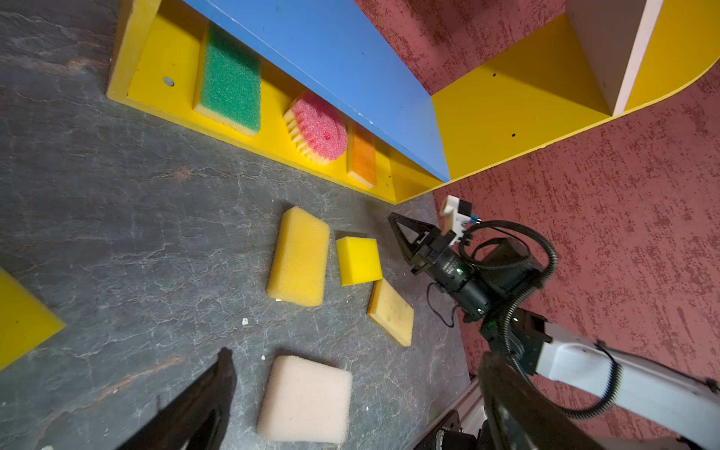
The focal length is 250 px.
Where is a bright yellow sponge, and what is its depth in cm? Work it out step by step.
Location: (296, 283)
Edges: (293, 302), (311, 215)
Span in the image = sqrt((311 - 293)**2 + (302 - 215)**2) = 89 px
Actual span ~ 11.2 cm
Depth = focal length * actual span / span in the image = 250 * 11.2 / 89 = 31.5 cm
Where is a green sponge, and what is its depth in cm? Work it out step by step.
Location: (228, 68)
Edges: (198, 75), (260, 83)
Span in the image = sqrt((260 - 198)**2 + (83 - 75)**2) = 63 px
Actual span ~ 7.4 cm
Depth = focal length * actual span / span in the image = 250 * 7.4 / 63 = 29.4 cm
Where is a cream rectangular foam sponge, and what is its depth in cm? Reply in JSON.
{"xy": [306, 402], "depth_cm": 28.0}
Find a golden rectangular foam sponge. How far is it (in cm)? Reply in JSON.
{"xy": [391, 311], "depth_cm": 45.5}
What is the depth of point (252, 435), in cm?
25.4
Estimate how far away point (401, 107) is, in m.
0.410
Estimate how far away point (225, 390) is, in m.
0.088
